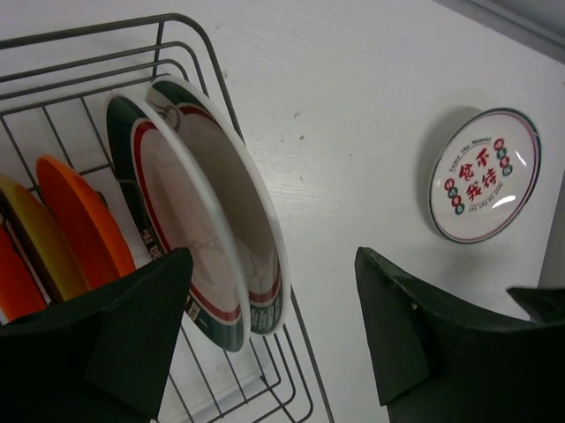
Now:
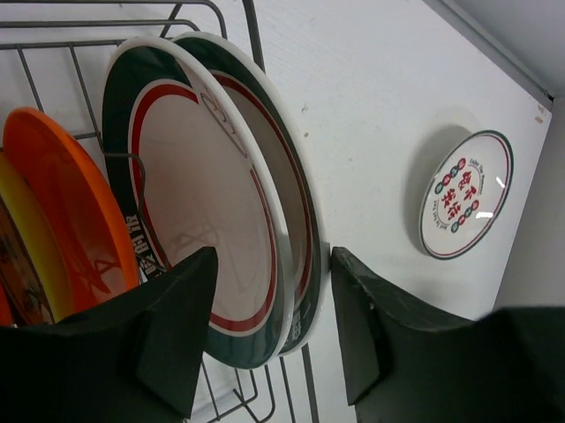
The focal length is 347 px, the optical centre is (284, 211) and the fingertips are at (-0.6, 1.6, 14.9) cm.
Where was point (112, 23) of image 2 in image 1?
[111, 72]
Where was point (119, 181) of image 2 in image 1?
[132, 201]
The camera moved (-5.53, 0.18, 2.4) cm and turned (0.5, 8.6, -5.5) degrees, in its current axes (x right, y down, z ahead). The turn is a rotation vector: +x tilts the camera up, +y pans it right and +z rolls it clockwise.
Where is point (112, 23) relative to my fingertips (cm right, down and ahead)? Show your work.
Match in image 1: (111, 72)
Lens distortion: small
Without the rotation = (111, 72) rotated by (-0.5, -8.6, 5.5) degrees = (57, 43)
Disparity in x = 57 - 112 = -55 px
Pixels from centre = 57 - 284 = -227 px
Depth = (focal length · move right - pixels from centre · move ahead) / disparity = (347 · (-5.53) - (-227) · 2.4) / (-55) = (-1918.91 - (-544.8)) / (-55) = -1374.11 / (-55) = 25.0 cm
Right of the camera = (x - centre x) · depth / focal length = (112 - 284) · 25.0 / 347 = -12.4 cm
Down from the camera = (y - centre y) · depth / focal length = (23 - 211) · 25.0 / 347 = -13.5 cm
From the fingertips = (right, down, depth) - fingertips = (-12.4, -13.5, 25.0) - (-0.6, 1.6, 14.9) = (-11.8, -15.1, 10.1) cm
If I closed now, would that point be between the fingertips? no
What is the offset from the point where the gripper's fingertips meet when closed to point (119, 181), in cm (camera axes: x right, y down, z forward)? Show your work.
Match in image 1: (132, 201)
Lens distortion: small
Without the rotation = (132, 201) rotated by (-0.5, -8.6, 5.5) degrees = (67, 185)
Disparity in x = 67 - 119 = -52 px
Pixels from centre = 67 - 284 = -217 px
Depth = (focal length · move right - pixels from centre · move ahead) / disparity = (347 · (-5.53) - (-217) · 2.4) / (-52) = (-1918.91 - (-520.8)) / (-52) = -1398.11 / (-52) = 26.9 cm
Right of the camera = (x - centre x) · depth / focal length = (119 - 284) · 26.9 / 347 = -12.8 cm
Down from the camera = (y - centre y) · depth / focal length = (181 - 211) · 26.9 / 347 = -2.3 cm
From the fingertips = (right, down, depth) - fingertips = (-12.8, -2.3, 26.9) - (-0.6, 1.6, 14.9) = (-12.2, -3.9, 12.0) cm
If I closed now, would that point be between the fingertips? no
